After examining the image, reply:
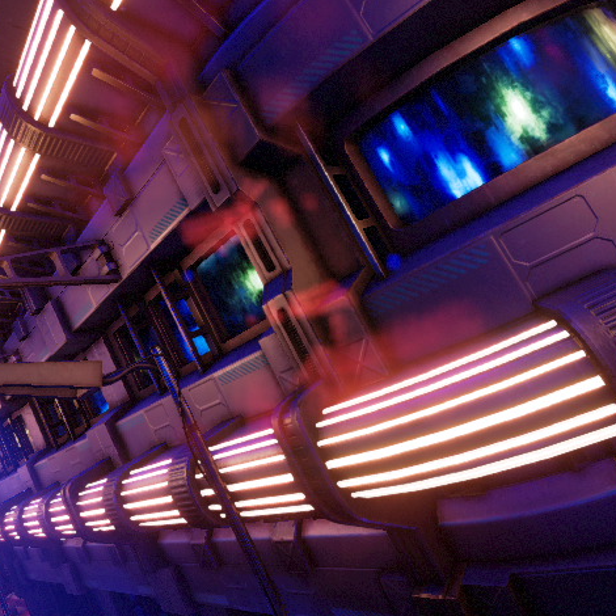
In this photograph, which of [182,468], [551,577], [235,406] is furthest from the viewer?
[235,406]

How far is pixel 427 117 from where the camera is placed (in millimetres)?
3756

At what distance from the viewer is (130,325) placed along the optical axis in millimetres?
6091

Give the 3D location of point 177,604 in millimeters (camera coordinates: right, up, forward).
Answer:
(-2082, -4615, 6895)

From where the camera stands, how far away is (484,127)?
3.66m

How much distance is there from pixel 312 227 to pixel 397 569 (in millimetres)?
3283

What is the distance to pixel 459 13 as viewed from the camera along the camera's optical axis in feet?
10.5

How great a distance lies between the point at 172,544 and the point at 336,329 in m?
5.23

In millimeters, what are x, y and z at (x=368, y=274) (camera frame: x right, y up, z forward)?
(541, 321, 3876)

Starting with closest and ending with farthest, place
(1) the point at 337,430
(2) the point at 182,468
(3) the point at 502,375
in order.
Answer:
(3) the point at 502,375 < (1) the point at 337,430 < (2) the point at 182,468

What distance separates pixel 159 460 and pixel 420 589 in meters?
3.25

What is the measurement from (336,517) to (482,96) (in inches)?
146

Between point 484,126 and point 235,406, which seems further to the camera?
point 235,406

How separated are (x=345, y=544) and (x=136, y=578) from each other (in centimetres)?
557

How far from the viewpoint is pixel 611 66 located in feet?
12.1

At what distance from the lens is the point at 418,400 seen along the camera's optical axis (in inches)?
111

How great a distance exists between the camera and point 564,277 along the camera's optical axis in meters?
2.99

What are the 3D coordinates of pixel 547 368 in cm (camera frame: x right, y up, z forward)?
(132, -33, 250)

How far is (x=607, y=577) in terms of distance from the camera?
3.22 meters

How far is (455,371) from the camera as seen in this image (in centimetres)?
281

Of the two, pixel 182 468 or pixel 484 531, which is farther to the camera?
pixel 182 468

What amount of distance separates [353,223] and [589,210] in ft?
5.36

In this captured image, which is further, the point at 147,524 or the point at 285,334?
the point at 147,524
